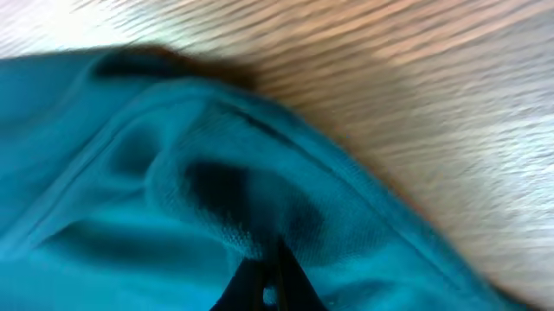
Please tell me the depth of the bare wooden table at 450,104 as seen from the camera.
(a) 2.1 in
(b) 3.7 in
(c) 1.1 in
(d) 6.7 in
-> b
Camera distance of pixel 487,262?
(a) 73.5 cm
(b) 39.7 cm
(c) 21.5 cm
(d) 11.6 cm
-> d
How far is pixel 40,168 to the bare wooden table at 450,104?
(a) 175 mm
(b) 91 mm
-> a
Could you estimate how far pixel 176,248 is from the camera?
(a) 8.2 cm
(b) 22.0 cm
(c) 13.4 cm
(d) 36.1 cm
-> c
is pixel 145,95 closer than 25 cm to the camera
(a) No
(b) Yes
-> b
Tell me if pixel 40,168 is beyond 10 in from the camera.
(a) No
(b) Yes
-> a
